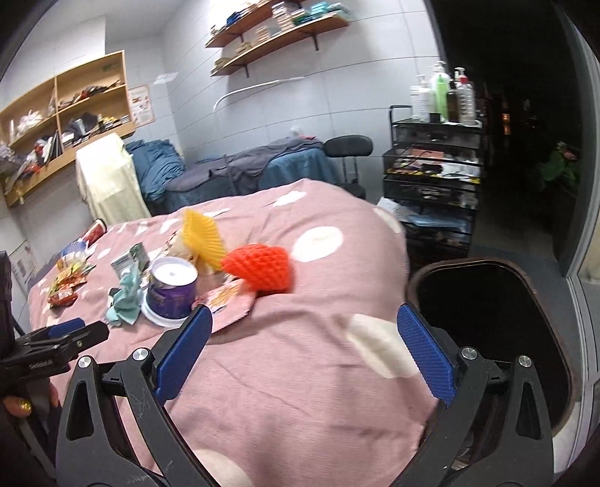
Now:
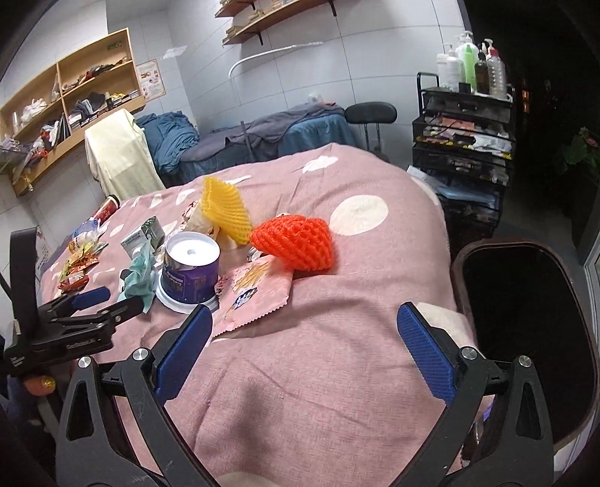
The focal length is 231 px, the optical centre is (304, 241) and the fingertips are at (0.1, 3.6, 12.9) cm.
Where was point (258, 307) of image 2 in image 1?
[224, 320]
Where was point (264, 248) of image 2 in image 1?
[231, 271]
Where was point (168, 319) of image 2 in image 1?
[152, 330]
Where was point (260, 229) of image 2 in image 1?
[229, 255]
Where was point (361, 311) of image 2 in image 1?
[307, 321]
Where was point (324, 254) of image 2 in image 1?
[280, 276]
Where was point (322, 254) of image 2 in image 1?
[279, 276]
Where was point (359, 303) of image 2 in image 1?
[306, 315]
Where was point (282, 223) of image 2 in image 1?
[246, 251]
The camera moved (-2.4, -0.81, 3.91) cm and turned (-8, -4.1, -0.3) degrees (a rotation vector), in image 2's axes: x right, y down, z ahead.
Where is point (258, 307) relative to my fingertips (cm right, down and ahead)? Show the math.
Match in image 1: (224, 320)
Lens distortion: too large to triangulate
Depth by eye ≈ 17.4 cm
Right of the camera ≈ -3.6 cm
Down from the camera ≈ 5.2 cm
Offset = (right, down, depth) − fingertips = (-3.6, 5.2, 17.4) − (0.1, 3.6, 12.9) = (-3.7, 1.6, 4.5) cm
Is that point where the fingertips would close? no
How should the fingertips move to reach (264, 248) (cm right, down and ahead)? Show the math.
Match in image 1: (231, 271)
Lens distortion: too large to triangulate
Depth by eye ≈ 20.8 cm
Right of the camera = (x − centre x) × depth ÷ focal length = (264 − 304) × 20.8 ÷ 231 = -3.6 cm
Down from the camera = (y − centre y) × depth ÷ focal length = (248 − 241) × 20.8 ÷ 231 = 0.6 cm
Offset = (right, down, depth) − fingertips = (-3.6, 0.6, 20.8) − (0.1, 3.6, 12.9) = (-3.7, -3.0, 7.9) cm
Is that point where the fingertips would close? no
